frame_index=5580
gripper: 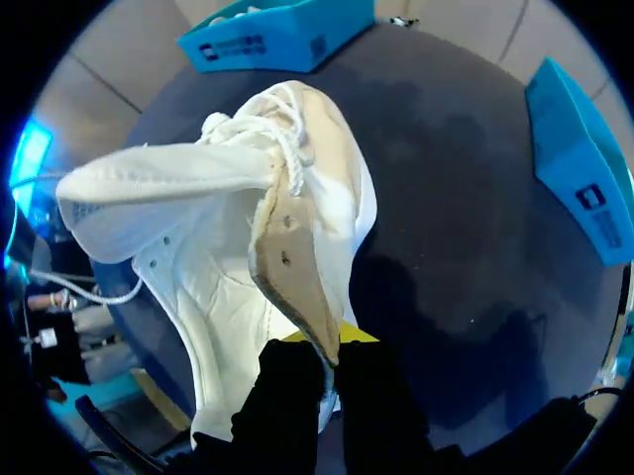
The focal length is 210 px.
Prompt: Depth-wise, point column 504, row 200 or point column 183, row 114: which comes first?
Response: Point column 504, row 200

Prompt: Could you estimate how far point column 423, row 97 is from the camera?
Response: 23.6 centimetres

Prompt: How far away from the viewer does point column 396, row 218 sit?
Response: 21.8 centimetres

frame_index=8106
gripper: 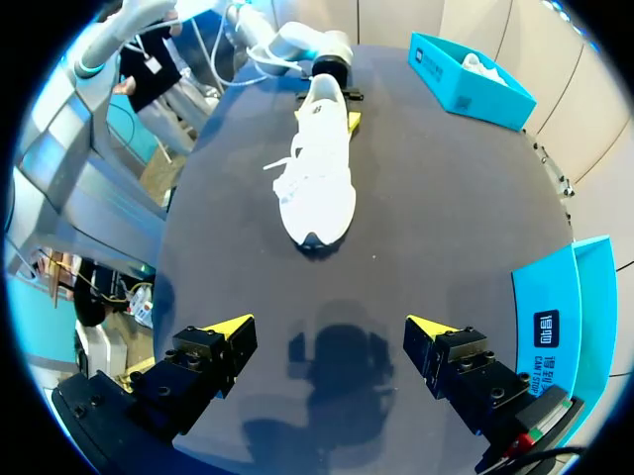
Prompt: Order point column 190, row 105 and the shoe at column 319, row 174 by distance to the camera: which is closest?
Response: The shoe at column 319, row 174

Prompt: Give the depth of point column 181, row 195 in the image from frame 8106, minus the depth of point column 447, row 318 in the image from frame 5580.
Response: 15.5 centimetres

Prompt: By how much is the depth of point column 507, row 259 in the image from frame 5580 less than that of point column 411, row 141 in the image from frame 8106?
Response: 16.4 centimetres

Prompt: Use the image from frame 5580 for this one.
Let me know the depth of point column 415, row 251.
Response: 21.0 centimetres

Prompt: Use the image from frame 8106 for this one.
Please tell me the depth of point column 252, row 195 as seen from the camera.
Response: 33.2 centimetres

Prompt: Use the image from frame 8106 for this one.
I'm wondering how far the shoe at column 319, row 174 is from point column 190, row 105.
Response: 133.2 centimetres

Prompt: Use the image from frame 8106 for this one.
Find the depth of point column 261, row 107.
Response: 42.8 centimetres

